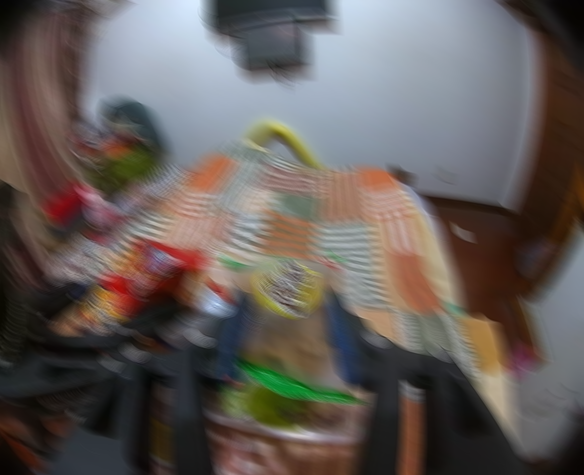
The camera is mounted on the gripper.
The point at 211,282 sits 24.9 cm from the camera.
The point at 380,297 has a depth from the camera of 30.6 cm.
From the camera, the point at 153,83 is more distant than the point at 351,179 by 53.2 cm.
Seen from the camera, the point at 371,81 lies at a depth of 103.7 cm.
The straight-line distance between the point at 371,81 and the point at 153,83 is 151.0 cm.
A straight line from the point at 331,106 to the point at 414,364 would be 145.8 cm long.
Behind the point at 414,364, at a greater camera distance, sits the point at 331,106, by 113.3 cm.
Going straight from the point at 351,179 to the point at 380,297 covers 39.6 cm.
